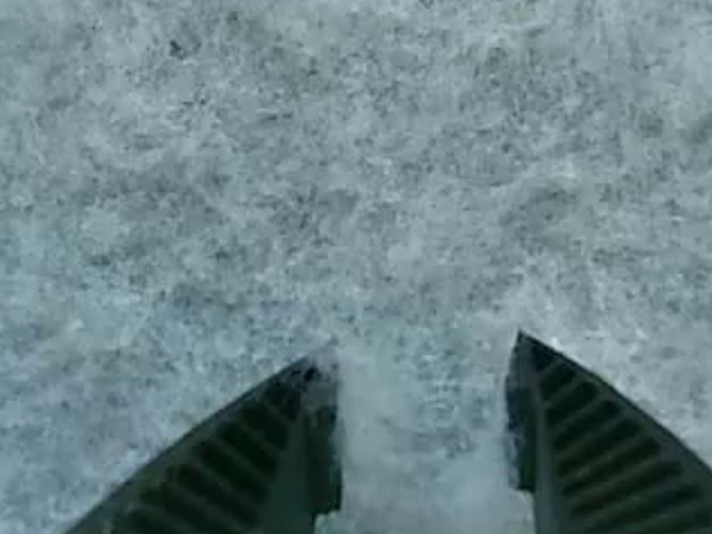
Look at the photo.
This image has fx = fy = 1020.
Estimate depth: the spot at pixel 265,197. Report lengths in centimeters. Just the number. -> 13.2
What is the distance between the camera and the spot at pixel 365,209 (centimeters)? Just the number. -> 13.1
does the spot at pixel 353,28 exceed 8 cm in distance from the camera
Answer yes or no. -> Yes.
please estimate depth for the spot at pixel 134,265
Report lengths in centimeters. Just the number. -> 13.4
